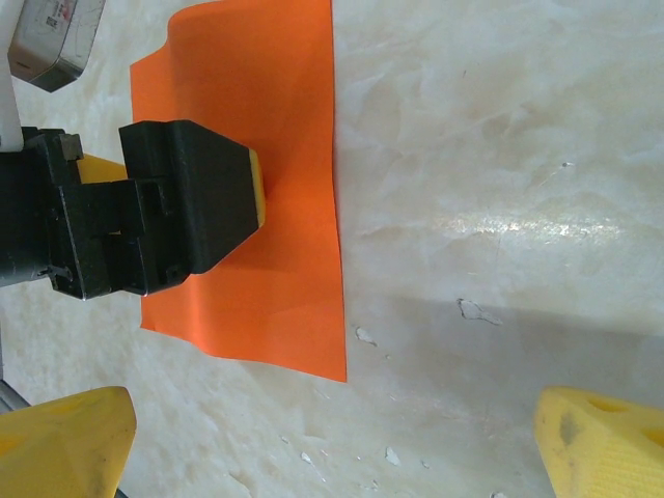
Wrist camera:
What's the camera's distance to the surface at (119, 63)?
1: 30.7 cm
2: 62.3 cm
1
Which of these is closer to the viewer: the surface at (654, 303) or the surface at (50, 144)?
1: the surface at (654, 303)
2: the surface at (50, 144)
1
What is the distance between the camera and the surface at (342, 107)?
1: 8.4 cm
2: 1.8 cm
3: 18.3 cm
4: 3.9 cm
3
depth from camera for the surface at (168, 455)
1: 17.7 cm
2: 30.2 cm
3: 10.4 cm
2
